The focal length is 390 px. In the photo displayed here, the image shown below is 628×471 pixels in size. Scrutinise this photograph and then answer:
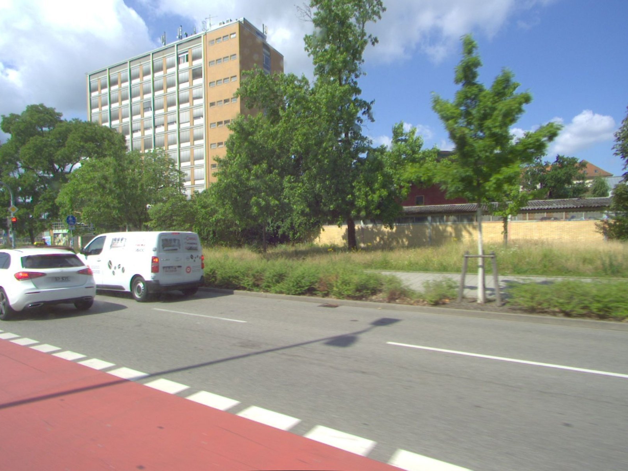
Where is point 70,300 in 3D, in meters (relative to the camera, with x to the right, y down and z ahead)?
(-5.37, 1.39, 8.20)

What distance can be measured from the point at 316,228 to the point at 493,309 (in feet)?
82.6

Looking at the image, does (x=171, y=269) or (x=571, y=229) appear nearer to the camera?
(x=171, y=269)

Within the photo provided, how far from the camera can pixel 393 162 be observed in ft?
66.2

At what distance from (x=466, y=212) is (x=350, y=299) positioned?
21131 millimetres

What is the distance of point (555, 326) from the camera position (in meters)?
7.41

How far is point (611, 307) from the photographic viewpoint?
7384mm

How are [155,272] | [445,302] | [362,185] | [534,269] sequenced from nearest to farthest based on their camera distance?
[445,302] < [155,272] < [534,269] < [362,185]

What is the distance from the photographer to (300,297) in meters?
10.5

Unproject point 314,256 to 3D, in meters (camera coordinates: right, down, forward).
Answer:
(0.04, 1.05, 20.06)

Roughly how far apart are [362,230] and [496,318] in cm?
2384

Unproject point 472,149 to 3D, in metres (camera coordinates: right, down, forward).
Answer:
(3.38, -1.76, 8.47)

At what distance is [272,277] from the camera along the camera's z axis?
11.3m

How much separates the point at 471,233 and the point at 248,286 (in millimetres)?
21250

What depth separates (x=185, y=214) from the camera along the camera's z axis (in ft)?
105

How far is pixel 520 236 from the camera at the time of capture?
27020 mm

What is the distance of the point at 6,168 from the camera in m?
49.3

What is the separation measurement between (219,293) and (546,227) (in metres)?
23.5

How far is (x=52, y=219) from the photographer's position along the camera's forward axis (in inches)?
1949

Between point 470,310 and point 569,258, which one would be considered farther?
point 569,258

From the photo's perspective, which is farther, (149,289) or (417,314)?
(149,289)

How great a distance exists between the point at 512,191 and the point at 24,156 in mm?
59521

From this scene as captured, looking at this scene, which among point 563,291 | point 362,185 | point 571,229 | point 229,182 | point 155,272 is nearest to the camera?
point 563,291
